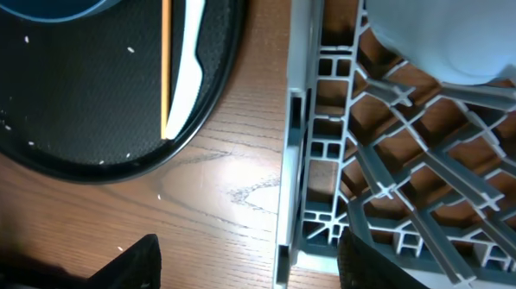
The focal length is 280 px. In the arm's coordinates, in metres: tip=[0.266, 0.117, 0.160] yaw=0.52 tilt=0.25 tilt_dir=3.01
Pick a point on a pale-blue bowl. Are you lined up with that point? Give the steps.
Pale-blue bowl: pixel (443, 34)
Where the gripper would land: (275, 181)
Gap right in the image ≈ 0.077 m
Gap up in the image ≈ 0.078 m
Image right, in the arm's axes = (cos(yaw), sin(yaw)) = (cos(0.52), sin(0.52)) = (0.868, 0.497)
Image up, in the arm's axes = (-sin(yaw), cos(yaw)) = (-0.497, 0.868)
Move = gap right × image right + gap up × image up = 0.077 × (0.868, 0.497) + 0.078 × (-0.497, 0.868) = (0.028, 0.106) m
Goal = tip + move = (0.266, 0.117) + (0.028, 0.106) = (0.294, 0.223) m
Length of the move = √(0.028² + 0.106²) = 0.110 m
Lined up (within 0.02 m)? 0.110 ≥ 0.02, so no
